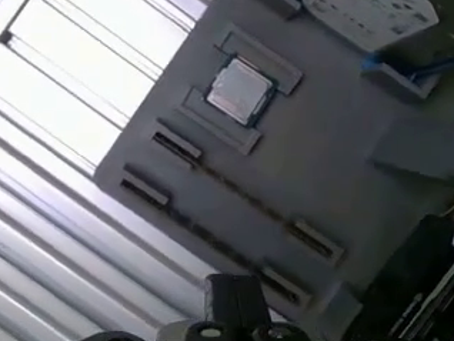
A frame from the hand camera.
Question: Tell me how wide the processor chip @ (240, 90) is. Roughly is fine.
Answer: 3 cm

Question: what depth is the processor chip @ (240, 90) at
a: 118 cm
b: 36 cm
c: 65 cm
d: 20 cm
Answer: b: 36 cm

